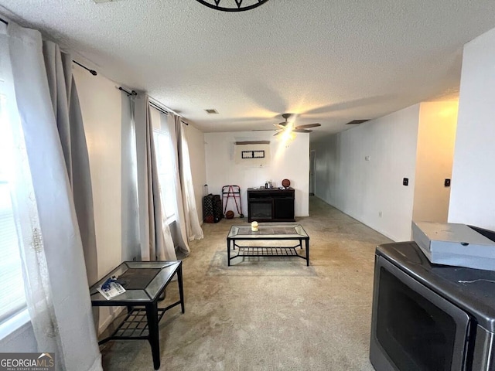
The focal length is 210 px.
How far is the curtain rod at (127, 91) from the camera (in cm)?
227.1
